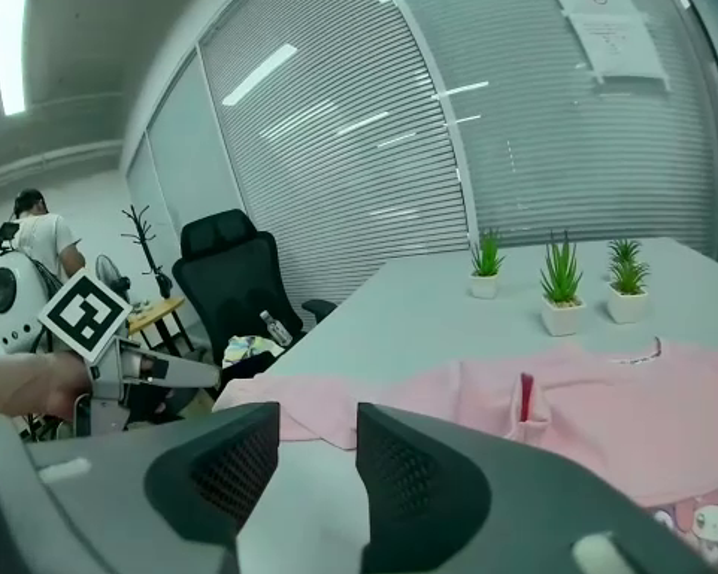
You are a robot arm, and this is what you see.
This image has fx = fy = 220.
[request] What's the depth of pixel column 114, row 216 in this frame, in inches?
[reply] 69.6 inches.
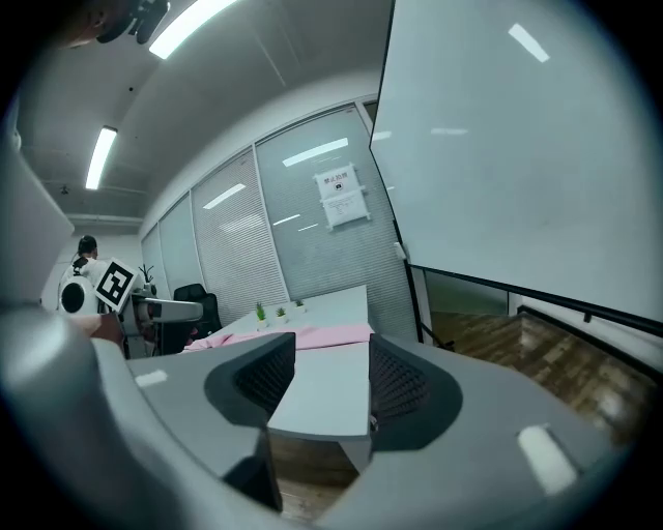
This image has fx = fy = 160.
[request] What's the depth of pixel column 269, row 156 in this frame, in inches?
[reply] 51.4 inches.
